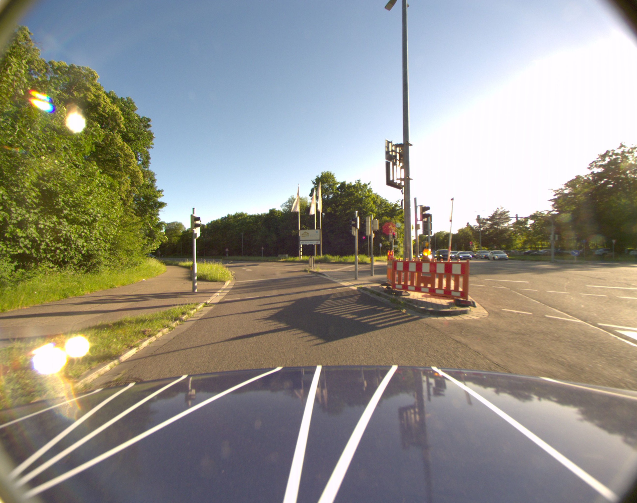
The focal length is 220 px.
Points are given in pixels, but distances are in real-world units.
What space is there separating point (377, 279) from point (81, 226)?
1458 centimetres

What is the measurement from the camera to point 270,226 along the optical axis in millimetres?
78041

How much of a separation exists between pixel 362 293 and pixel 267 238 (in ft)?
202

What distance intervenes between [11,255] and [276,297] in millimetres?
9924

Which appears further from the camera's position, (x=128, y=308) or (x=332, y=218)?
(x=332, y=218)

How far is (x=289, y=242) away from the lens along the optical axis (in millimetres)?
59081

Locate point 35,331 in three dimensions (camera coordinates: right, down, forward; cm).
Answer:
(-629, 172, 495)

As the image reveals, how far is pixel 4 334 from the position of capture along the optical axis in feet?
15.5

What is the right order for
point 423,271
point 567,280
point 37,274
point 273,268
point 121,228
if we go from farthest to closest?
point 273,268 > point 121,228 > point 567,280 > point 37,274 > point 423,271

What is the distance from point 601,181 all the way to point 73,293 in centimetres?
6075

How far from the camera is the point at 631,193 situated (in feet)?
113

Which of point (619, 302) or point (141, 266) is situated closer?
point (619, 302)

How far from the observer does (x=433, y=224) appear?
118 ft

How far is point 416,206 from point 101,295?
13.0 meters

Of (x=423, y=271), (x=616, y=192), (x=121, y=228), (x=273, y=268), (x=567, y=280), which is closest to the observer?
(x=423, y=271)

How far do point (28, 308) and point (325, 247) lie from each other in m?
46.6

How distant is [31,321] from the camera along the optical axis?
18.4 feet

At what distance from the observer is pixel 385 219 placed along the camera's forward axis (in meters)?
46.9

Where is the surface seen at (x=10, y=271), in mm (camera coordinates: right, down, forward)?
(-12398, 685, 8983)

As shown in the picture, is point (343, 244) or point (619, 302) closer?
point (619, 302)

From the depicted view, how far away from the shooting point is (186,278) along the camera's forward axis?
16.4 m

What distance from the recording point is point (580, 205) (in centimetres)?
3724

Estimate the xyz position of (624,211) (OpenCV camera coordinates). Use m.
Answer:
(46.97, -6.53, 34.53)
